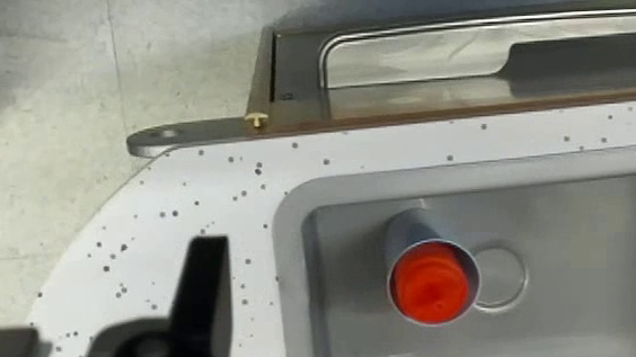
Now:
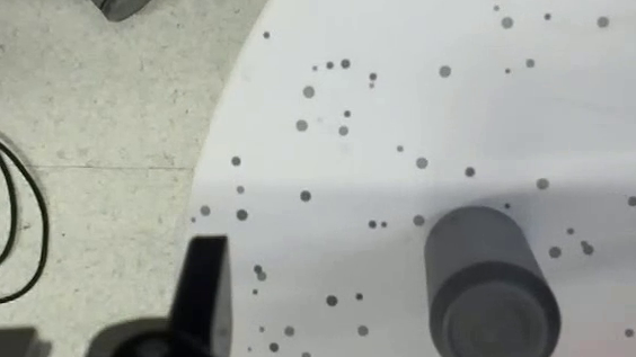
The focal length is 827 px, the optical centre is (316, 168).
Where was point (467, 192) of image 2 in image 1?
out of view
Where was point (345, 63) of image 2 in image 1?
[73, 331]
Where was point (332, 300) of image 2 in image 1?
out of view
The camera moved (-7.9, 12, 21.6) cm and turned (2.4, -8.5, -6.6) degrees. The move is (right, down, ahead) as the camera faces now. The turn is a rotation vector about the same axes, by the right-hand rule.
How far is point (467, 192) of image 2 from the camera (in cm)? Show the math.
Same point in image 1: out of view, so can't triangulate
Estimated depth: about 22.6 cm
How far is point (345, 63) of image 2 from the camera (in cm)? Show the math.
Same point in image 1: (73, 331)
Lens distortion: small
Corrected for the turn = (73, 331) rotated by (-2.4, 8.5, 6.6) degrees = (182, 340)
Disparity in y = 340 - 63 = 277 px
Pixels from centre = 340 - 168 = 172 px
Depth = (focal length * move down - pixels from centre * move ahead) / disparity = (827 * 12 - 172 * 21.6) / 277 = (9924 - 3715.2) / 277 = 6208.8 / 277 = 22.4 cm
